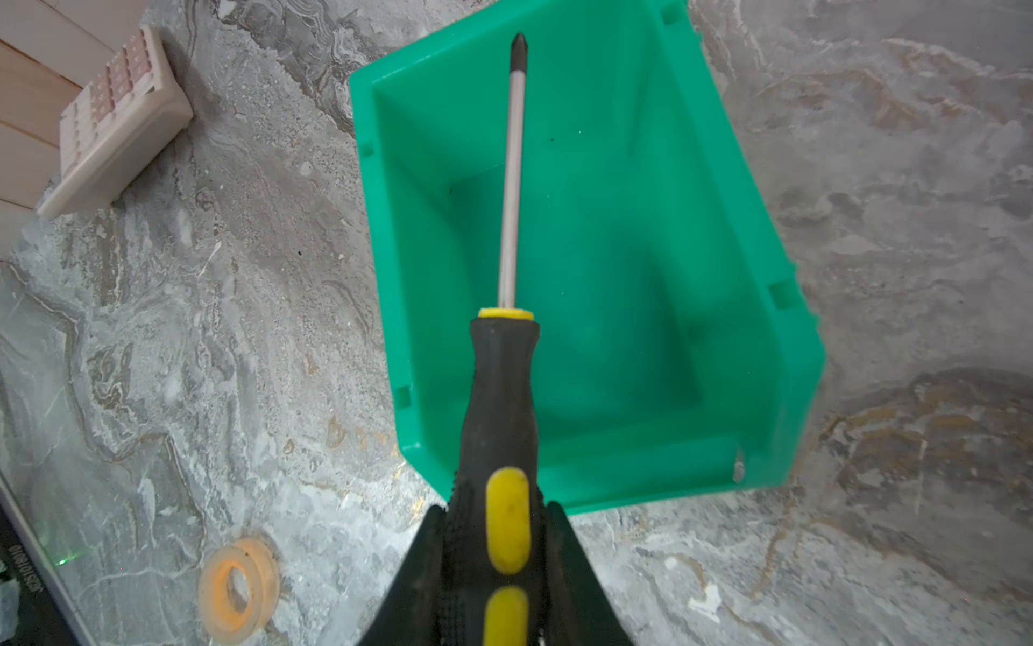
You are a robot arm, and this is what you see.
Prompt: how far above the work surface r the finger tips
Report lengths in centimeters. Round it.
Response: 9

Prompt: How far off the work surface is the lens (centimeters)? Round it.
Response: 19

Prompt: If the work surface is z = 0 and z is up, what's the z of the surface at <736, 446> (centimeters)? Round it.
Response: 4

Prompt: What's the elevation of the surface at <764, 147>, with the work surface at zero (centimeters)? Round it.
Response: 0

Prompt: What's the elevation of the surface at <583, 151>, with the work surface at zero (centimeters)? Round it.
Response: 0

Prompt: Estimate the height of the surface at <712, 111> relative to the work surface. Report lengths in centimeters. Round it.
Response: 8

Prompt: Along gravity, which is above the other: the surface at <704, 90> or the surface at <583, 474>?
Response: surface at <704, 90>

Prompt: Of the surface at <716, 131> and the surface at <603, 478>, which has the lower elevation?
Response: surface at <603, 478>

